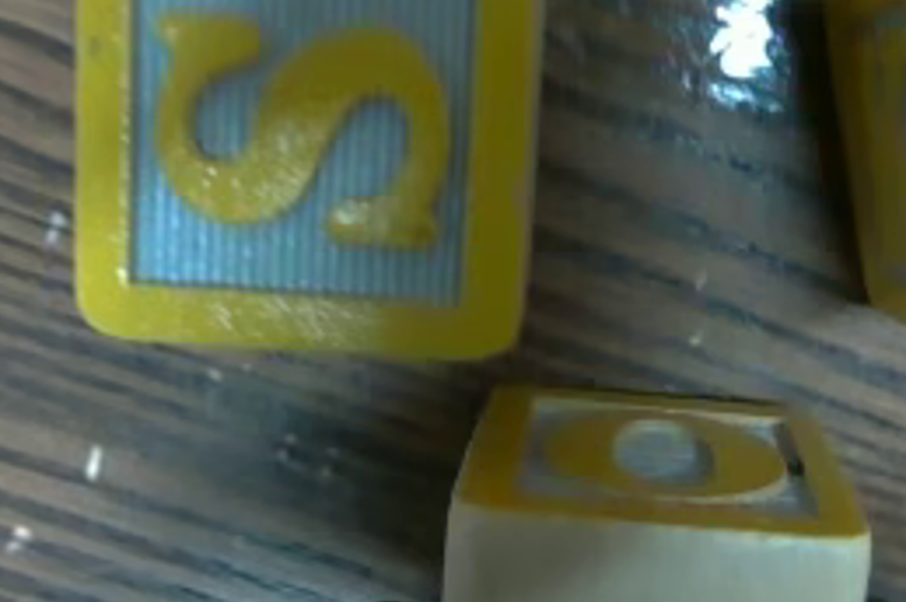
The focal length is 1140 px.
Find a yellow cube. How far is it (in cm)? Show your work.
Position in the image: (309, 36)
Opposite edges: (80, 111), (534, 138)
Span in pixels = sqrt((534 - 80)^2 + (138 - 111)^2) = 455 px
True span ≈ 3.0 cm
Distance from the camera = focal length * true span / span in pixels = 1140 * 3.0 / 455 = 7.5 cm
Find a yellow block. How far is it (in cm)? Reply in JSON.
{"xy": [652, 600], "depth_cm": 8.0}
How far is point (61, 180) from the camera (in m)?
0.11
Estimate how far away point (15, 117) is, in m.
0.10
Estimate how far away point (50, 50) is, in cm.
10.4
